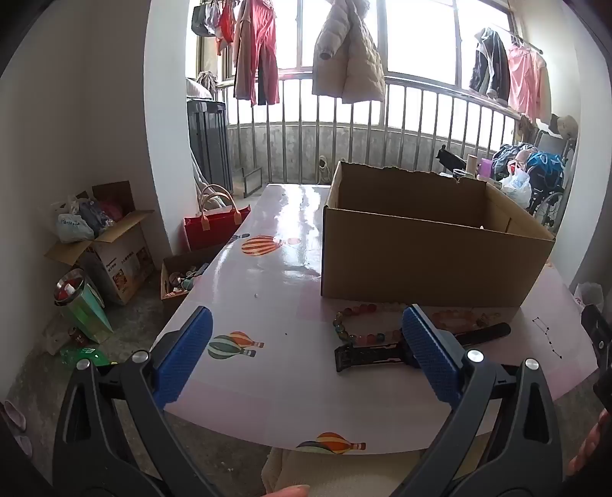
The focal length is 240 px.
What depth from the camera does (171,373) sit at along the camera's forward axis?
6.5 cm

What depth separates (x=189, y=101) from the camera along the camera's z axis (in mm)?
958

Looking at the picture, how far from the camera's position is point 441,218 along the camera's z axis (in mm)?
410

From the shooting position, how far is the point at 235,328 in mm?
236

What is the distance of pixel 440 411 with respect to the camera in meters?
0.144

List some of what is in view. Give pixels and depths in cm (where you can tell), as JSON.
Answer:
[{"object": "multicoloured bead bracelet", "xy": [346, 329]}, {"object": "orange bead bracelet", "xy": [455, 319]}, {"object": "black watch", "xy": [367, 356], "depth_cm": 19.7}, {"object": "open cardboard box", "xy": [421, 264], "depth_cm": 22.6}, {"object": "red bag", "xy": [214, 226], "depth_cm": 101.2}, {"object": "pink table", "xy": [268, 382], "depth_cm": 18.4}]

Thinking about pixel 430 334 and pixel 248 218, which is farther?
pixel 248 218

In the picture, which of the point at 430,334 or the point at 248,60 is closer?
the point at 430,334

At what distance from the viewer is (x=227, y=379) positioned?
183 mm

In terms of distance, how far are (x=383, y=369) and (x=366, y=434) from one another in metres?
0.069

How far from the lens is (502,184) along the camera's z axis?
838 millimetres

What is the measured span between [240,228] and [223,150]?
4.012 feet

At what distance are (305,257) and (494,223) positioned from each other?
1.140ft

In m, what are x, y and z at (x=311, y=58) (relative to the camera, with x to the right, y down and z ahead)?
(0.028, -1.708, 1.667)

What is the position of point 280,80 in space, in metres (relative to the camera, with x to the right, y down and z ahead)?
(-0.240, -1.424, 1.686)

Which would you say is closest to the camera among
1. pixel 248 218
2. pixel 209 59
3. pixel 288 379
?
pixel 288 379

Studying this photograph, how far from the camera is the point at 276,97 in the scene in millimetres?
1613

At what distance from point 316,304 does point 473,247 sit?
189 mm
